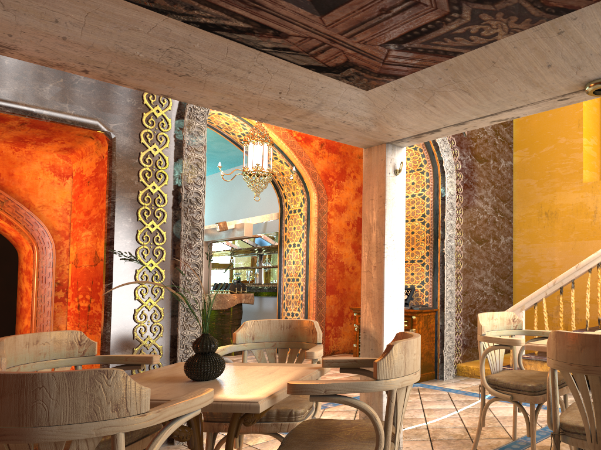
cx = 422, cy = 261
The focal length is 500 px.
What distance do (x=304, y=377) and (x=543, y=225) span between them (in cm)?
663

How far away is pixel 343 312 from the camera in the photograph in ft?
33.2

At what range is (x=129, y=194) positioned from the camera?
4.31 meters

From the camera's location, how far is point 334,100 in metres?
2.94

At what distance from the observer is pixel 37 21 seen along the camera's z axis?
1.96 metres

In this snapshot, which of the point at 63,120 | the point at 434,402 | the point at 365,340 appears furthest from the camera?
the point at 434,402

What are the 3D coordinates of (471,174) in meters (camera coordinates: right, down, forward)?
(0.79, -1.39, 8.07)

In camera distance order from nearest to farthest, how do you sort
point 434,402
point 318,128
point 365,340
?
point 318,128, point 365,340, point 434,402

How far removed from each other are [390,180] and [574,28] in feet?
5.92

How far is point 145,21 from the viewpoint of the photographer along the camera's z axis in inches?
82.6

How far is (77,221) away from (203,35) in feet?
11.4

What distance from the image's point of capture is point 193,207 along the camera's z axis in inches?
182

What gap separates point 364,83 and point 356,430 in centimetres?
190

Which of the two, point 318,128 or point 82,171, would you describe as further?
point 82,171

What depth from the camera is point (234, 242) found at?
12.6 metres

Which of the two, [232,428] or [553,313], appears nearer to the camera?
[232,428]

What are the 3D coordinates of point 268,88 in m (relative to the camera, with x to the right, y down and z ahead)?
(-0.84, -0.93, 2.69)

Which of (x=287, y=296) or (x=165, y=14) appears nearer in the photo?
(x=165, y=14)

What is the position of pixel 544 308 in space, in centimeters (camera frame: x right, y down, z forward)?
(169, 65, 679)

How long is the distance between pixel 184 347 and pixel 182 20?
323 cm

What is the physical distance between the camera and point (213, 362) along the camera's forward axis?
2.53 metres

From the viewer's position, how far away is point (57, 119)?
394cm

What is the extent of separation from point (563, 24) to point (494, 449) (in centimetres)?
341
